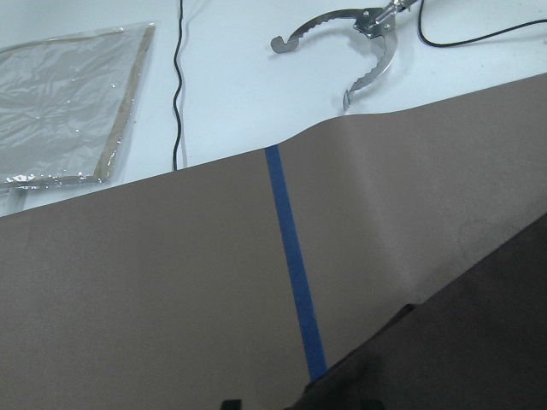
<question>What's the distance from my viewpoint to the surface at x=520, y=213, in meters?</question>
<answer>About 0.232 meters.</answer>
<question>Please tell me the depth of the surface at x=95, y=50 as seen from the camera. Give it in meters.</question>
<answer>Depth: 0.573 meters.</answer>
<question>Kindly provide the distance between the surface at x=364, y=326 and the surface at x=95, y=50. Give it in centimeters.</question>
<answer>approx 55.3 centimeters</answer>
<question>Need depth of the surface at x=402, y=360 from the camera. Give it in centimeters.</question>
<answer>I'd estimate 19.8 centimeters.</answer>
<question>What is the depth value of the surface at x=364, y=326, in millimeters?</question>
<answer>Looks like 219 millimeters.</answer>
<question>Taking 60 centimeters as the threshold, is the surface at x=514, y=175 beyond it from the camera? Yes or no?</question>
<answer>no</answer>
